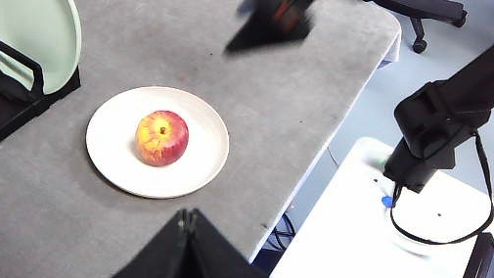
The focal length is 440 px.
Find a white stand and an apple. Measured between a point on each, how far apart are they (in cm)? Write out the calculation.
White stand: at (396, 222), depth ≈ 59.7 cm
Apple: at (161, 138), depth ≈ 58.3 cm
Gap across the image ≈ 33.3 cm
Depth gap = 59.7 − 58.3 = 1.4 cm
Total distance = √(gap across the image² + depth gap²) = √(33.3² + 1.4²) = 33.3 cm
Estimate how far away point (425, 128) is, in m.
0.55
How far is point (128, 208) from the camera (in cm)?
57.3
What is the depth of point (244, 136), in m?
0.67
